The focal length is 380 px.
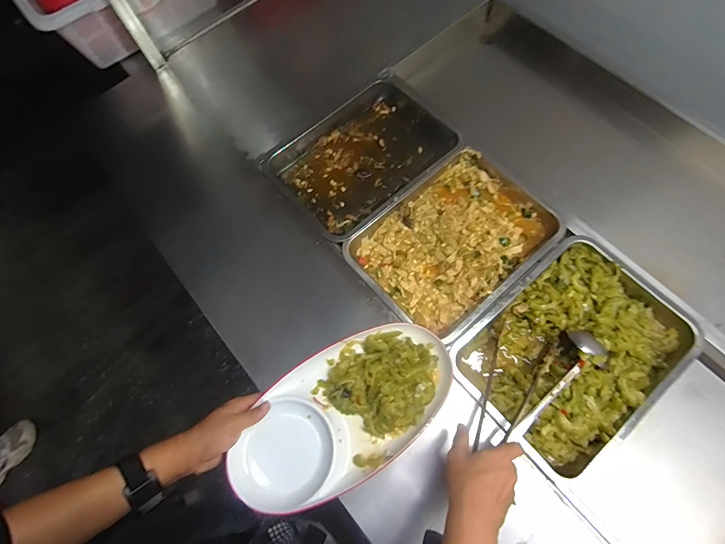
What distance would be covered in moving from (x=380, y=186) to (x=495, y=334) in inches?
14.52

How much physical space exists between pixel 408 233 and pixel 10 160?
6.189ft

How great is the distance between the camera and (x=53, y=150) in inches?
64.34

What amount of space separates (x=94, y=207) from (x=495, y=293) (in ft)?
5.70

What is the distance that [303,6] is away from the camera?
1.00m

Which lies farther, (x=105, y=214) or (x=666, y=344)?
(x=105, y=214)

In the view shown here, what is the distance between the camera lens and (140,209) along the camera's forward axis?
1611mm

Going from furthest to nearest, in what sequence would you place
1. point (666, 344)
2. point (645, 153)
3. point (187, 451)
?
1. point (645, 153)
2. point (666, 344)
3. point (187, 451)

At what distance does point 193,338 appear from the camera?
1.45 metres

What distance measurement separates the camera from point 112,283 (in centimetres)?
155.3

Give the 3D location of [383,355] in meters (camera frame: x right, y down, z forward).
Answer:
(0.032, 0.127, 0.581)

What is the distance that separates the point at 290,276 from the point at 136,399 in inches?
41.37

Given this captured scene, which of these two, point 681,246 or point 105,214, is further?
point 105,214

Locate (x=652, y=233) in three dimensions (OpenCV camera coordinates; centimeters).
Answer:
(64.1, -8.6, 84.3)

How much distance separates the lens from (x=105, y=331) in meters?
1.47

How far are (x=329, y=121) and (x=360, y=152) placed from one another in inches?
3.81

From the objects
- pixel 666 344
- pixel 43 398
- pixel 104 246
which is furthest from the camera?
pixel 104 246

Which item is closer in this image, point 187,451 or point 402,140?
point 187,451

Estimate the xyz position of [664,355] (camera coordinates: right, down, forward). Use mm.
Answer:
(504, 138, 636)

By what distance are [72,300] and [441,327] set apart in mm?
1569

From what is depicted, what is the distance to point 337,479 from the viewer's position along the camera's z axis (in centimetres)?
51.3

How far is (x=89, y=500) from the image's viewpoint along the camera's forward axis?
1.367 feet

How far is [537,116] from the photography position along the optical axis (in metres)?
1.03
